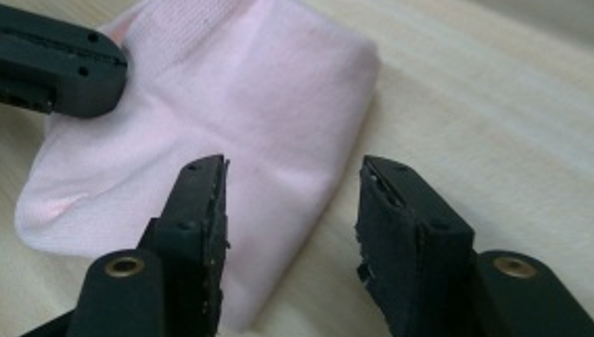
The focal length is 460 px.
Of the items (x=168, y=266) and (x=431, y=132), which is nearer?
(x=168, y=266)

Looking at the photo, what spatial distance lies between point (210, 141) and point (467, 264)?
0.247ft

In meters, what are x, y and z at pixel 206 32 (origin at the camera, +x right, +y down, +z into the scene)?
(-0.026, -0.039, 0.128)

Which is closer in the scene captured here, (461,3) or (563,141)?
(563,141)

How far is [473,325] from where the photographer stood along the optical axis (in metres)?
0.067

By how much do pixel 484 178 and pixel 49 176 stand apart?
119 millimetres

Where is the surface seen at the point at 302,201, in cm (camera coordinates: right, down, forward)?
(0.1, 0.9, 11.9)

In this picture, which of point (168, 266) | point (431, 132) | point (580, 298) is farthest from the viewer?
point (431, 132)

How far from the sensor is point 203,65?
0.128 meters

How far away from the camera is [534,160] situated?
125 millimetres

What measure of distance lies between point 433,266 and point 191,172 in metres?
0.045

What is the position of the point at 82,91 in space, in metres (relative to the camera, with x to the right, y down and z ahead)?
(-0.062, -0.022, 0.125)

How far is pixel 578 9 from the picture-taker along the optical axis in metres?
0.137

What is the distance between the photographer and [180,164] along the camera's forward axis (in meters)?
0.114

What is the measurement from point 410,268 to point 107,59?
0.336 ft

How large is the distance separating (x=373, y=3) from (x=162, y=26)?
69 millimetres

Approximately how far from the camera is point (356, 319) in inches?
4.67

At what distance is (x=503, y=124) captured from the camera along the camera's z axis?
0.424 feet

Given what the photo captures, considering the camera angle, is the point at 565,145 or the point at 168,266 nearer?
the point at 168,266

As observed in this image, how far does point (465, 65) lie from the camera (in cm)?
13.8

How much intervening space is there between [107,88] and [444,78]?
9.8cm

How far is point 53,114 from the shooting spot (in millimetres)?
141

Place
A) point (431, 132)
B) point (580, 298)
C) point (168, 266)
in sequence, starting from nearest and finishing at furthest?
point (168, 266), point (580, 298), point (431, 132)
